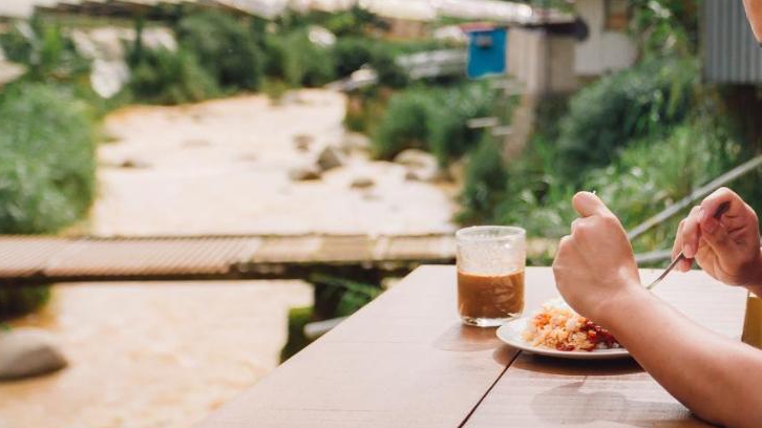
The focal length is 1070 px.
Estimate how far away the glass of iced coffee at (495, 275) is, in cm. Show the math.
Edge pixels: (490, 225), (490, 327)
Actual size ≈ 20.3 cm
Apparent size = 327 − 225 = 102 px
Distance from the camera = focal length × actual size / apparent size = 1070 × 20.3 / 102 = 213.0 cm
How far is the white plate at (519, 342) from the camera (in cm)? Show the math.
Edge pixels: (507, 322), (624, 359)
Actual size ≈ 21.5 cm
Apparent size = √((624 − 507)² + (359 − 322)²) = 123 px
Distance from the camera = focal length × actual size / apparent size = 1070 × 21.5 / 123 = 187.0 cm
